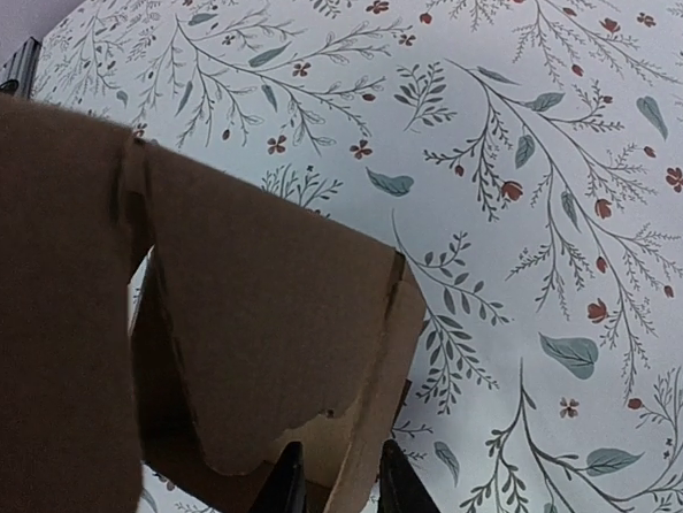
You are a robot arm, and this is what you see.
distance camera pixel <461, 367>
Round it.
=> 18 cm.
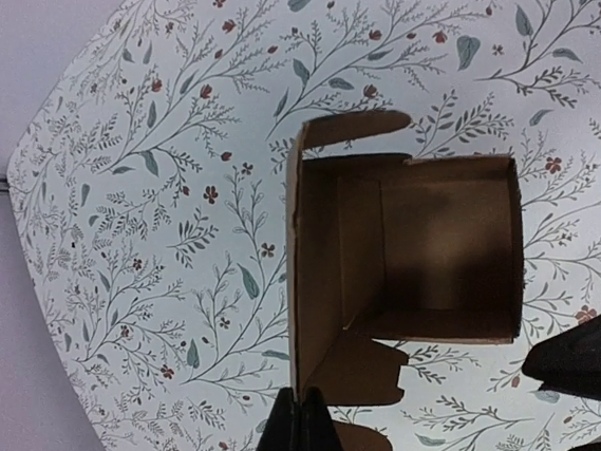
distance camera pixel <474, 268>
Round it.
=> 24 cm.
